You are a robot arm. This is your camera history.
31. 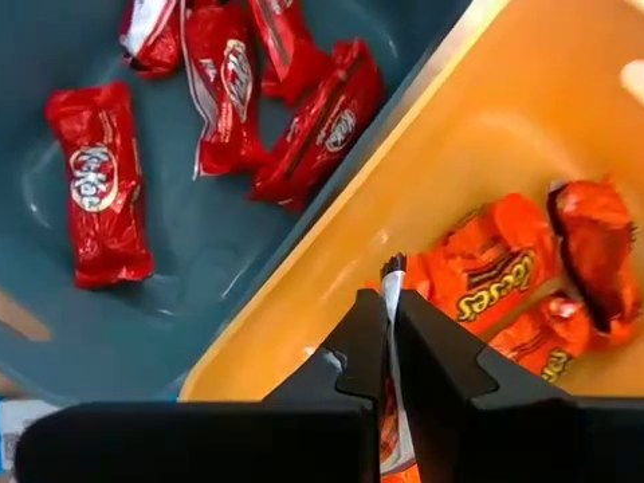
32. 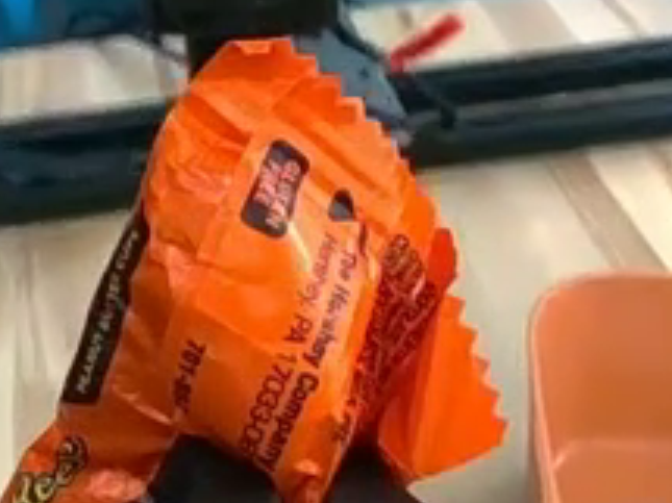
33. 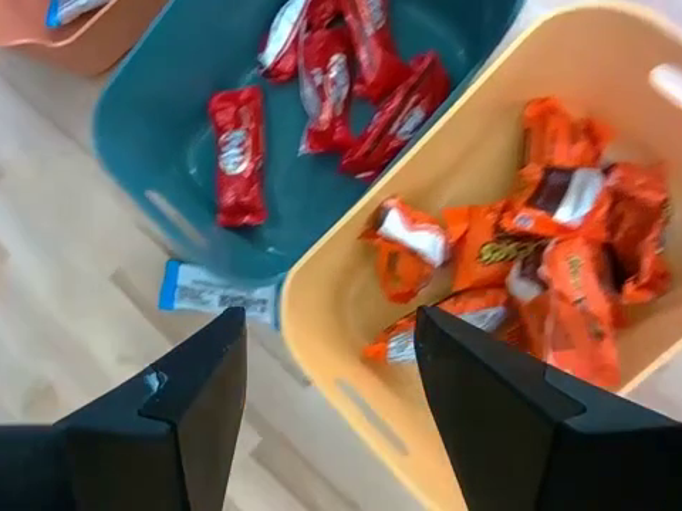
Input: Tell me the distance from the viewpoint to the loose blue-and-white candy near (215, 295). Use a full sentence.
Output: The loose blue-and-white candy near (215, 295) sits 28.5 cm from the camera.
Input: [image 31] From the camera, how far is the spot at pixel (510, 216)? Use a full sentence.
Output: The distance between the lens and the spot at pixel (510, 216) is 18.7 cm.
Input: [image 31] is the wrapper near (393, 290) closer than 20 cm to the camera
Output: yes
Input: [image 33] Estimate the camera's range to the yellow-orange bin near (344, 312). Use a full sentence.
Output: The range from the camera to the yellow-orange bin near (344, 312) is 27.4 cm.
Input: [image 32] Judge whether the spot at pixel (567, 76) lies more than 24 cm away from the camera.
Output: yes
